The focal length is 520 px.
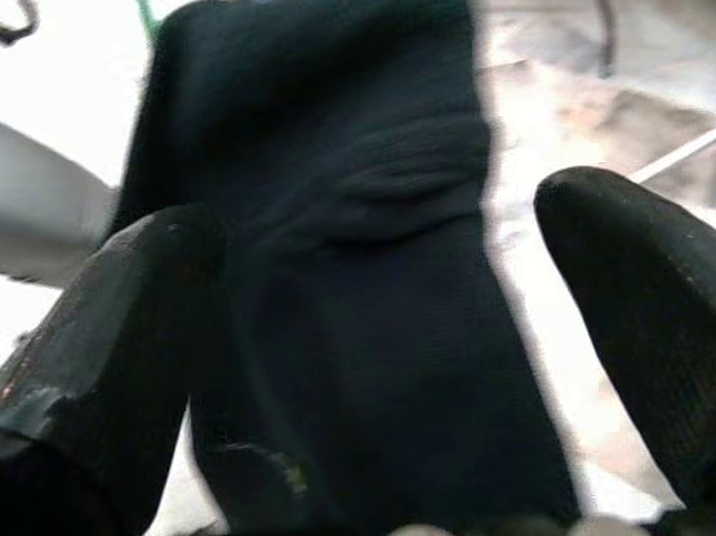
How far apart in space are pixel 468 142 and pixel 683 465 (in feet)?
0.23

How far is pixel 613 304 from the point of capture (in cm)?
8.3

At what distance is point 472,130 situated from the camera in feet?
0.36

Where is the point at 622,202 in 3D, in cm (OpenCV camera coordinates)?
(4.2, -1.0, 8.3)

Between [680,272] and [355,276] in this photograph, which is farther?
[355,276]

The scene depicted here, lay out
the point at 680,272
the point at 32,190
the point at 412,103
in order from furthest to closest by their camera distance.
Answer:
the point at 32,190 > the point at 412,103 > the point at 680,272

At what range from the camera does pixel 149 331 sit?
6.6cm

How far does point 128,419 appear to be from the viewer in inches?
2.43

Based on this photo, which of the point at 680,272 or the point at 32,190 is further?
the point at 32,190

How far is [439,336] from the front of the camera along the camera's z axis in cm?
11.2

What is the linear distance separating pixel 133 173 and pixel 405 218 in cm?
6.3

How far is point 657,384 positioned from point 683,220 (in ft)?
0.08

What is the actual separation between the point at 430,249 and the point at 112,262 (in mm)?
66

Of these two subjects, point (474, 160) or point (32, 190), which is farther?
point (32, 190)

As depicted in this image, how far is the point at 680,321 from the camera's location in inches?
2.65

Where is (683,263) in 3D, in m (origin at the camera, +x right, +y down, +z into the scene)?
(0.042, -0.001, 0.067)

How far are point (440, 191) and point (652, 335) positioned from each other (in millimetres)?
52

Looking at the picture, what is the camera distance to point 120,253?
7.1 centimetres

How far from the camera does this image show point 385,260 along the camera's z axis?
0.12m

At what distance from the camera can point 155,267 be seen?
0.236 ft

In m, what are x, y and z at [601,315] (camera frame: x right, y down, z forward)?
(0.040, 0.008, 0.086)

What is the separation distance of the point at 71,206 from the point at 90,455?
280 mm

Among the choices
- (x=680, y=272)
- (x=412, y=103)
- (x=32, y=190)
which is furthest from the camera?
(x=32, y=190)
